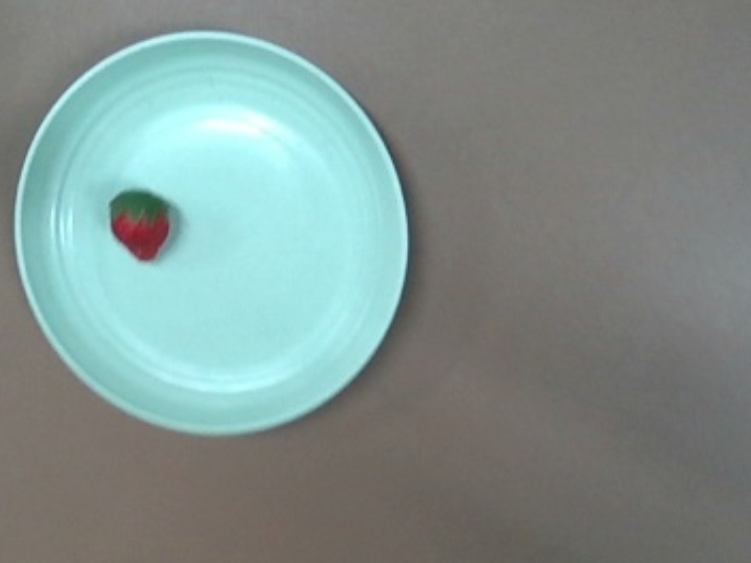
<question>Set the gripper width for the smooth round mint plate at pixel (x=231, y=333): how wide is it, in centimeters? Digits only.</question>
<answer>19.7</answer>
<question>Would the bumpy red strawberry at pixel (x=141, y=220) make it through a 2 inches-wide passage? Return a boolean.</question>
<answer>true</answer>
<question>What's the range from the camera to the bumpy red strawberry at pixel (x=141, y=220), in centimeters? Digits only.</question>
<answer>40.6</answer>
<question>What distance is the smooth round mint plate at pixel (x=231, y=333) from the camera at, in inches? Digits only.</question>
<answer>17.5</answer>
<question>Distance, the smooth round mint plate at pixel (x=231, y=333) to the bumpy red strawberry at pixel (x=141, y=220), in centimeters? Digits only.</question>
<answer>7.7</answer>
